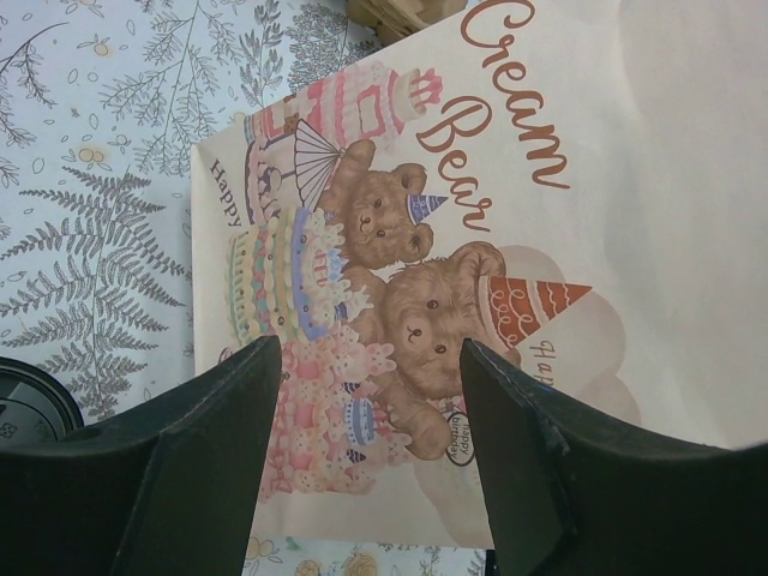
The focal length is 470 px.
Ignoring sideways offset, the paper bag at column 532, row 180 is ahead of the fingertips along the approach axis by 5.7 cm.
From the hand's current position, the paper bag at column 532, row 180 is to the right.
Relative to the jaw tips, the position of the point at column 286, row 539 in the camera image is lower.
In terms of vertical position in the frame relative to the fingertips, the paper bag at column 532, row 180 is further up.
